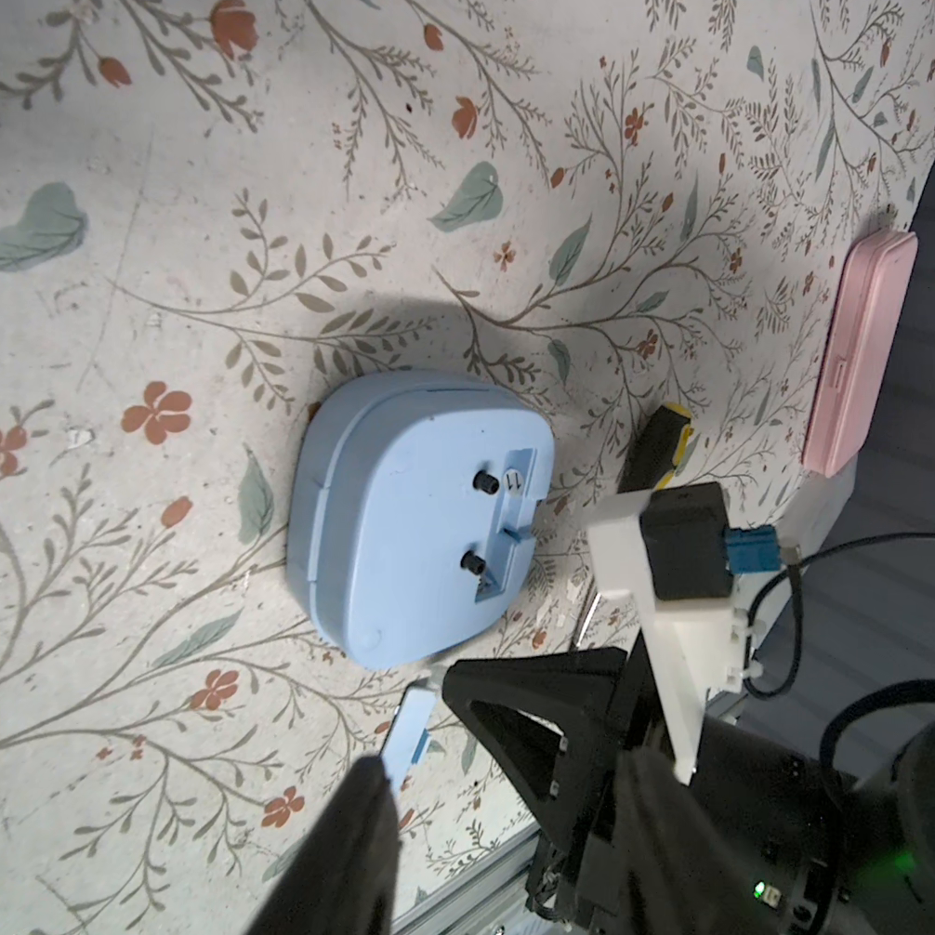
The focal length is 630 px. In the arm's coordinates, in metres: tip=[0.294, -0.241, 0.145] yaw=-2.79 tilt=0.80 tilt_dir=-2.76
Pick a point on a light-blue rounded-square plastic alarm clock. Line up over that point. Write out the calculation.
Light-blue rounded-square plastic alarm clock: pixel (423, 468)
Spot straight below the gripper: (171, 480)
Offset right in the picture ≈ 0.058 m
Offset up in the picture ≈ -0.005 m
Picture right, in the arm's axes = (cos(yaw), sin(yaw)) = (cos(-2.79), sin(-2.79)) = (-0.939, -0.344)
Picture up, in the arm's axes = (-sin(yaw), cos(yaw)) = (0.344, -0.939)
Move = offset right × picture right + offset up × picture up = 0.058 × (-0.939, -0.344) + (-0.005) × (0.344, -0.939) = (-0.056, -0.015) m
Target = tip + move = (0.294, -0.241) + (-0.056, -0.015) = (0.238, -0.256) m
Distance to move = √((-0.056)² + (-0.015)²) = 0.058 m
Lined up before moving (within 0.02 m)? 0.058 ≥ 0.02, so no
